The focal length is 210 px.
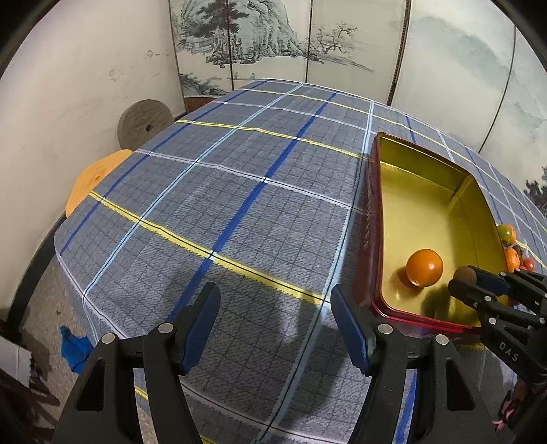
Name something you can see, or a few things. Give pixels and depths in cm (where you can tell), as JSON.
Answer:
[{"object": "red outer wall", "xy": [371, 219]}, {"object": "table", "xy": [239, 191], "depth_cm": 22.1}, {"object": "small round brown fruit", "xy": [463, 274]}, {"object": "round grey stone disc", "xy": [145, 121], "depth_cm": 109.3}, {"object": "orange stool", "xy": [97, 179]}, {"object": "painted folding screen", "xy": [342, 48]}]

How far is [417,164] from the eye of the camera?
0.24 meters

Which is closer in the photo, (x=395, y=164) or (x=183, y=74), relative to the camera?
(x=395, y=164)

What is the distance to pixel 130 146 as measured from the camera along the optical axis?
3.523 feet

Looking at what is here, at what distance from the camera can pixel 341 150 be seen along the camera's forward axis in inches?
10.96

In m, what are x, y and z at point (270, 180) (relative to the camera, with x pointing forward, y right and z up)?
(0.235, -0.004, 0.058)

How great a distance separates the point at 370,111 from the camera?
15.46 inches

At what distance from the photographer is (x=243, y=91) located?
17.41 inches

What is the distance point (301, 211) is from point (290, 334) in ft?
0.39

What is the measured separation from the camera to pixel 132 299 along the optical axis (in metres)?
0.15

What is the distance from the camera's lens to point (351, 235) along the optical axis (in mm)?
191

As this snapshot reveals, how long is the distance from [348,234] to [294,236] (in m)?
0.05

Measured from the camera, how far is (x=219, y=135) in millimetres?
300

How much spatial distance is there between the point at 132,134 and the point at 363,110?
1.36m

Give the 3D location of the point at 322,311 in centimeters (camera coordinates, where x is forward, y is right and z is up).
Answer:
(15.0, 3.7, -6.2)

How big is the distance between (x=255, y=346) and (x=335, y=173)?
0.688 feet

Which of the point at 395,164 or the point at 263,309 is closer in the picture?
the point at 263,309

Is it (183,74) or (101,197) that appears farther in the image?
(183,74)
